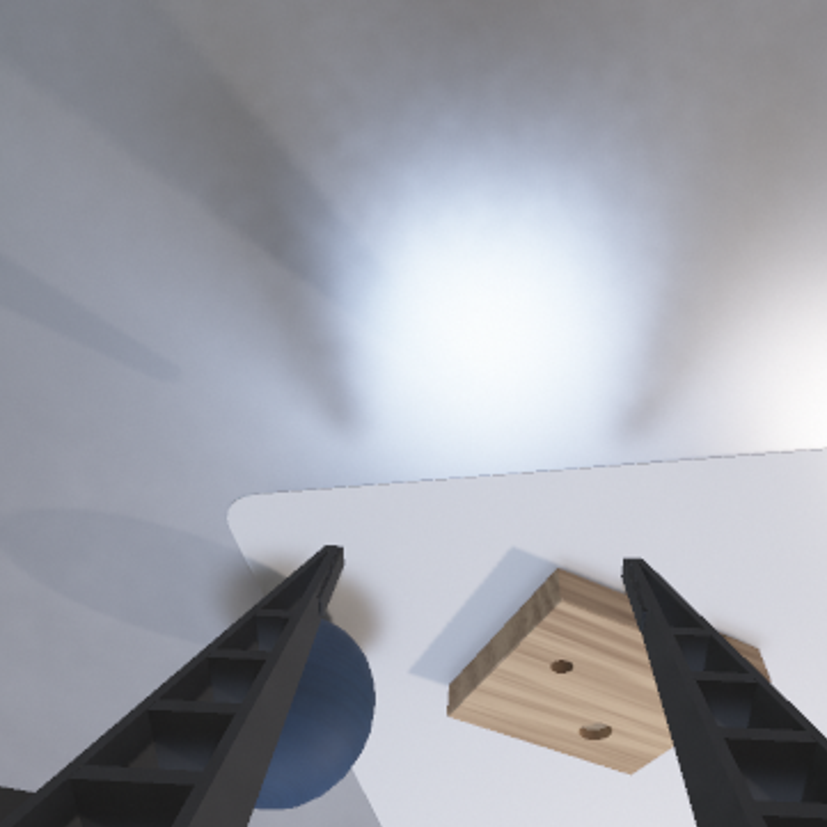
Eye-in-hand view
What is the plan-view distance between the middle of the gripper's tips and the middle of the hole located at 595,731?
0.124 metres.
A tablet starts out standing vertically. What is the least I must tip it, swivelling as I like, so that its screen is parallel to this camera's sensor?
54°.
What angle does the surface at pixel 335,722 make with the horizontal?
64°.
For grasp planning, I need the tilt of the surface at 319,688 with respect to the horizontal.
77°.
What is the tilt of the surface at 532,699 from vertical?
90°.
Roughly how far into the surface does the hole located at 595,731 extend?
0.004 metres.
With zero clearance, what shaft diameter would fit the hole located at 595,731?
0.013 metres.
